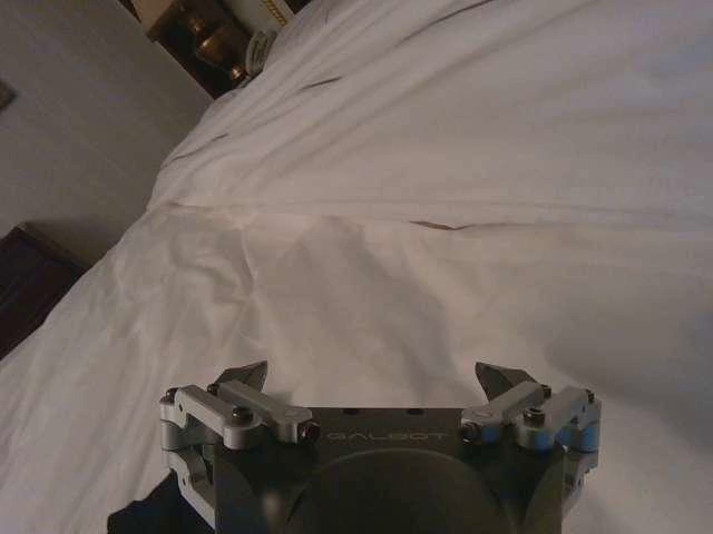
[INFO] farther from viewpoint the spot at [74, 201] vs the white sheet at pixel [446, 223]: the spot at [74, 201]
[INFO] depth reading for the spot at [42, 330]: 120.3 cm
[INFO] the spot at [93, 229] camera distance: 304.3 cm
[INFO] depth at the spot at [319, 366]: 34.4 cm
[INFO] measured depth of the spot at [294, 180]: 49.1 cm
[INFO] direct distance the spot at [42, 330]–the white sheet at pixel [446, 223]: 129.2 cm
